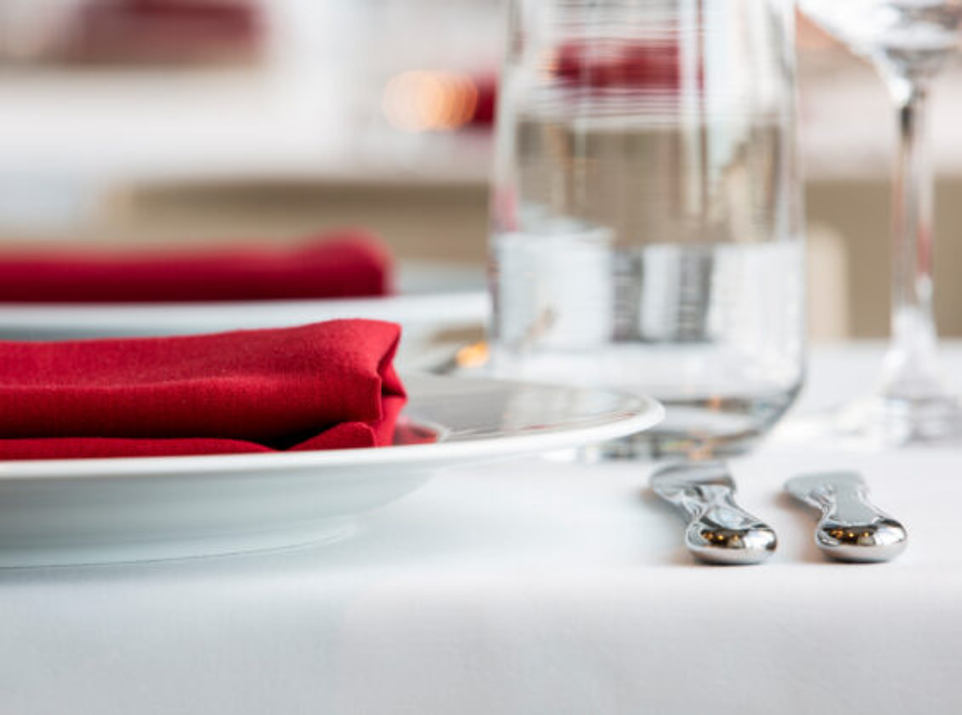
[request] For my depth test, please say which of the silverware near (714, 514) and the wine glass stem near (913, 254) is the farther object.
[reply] the wine glass stem
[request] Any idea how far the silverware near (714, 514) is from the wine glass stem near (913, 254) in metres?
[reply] ~0.213 m
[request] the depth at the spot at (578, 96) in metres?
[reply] ~0.665 m
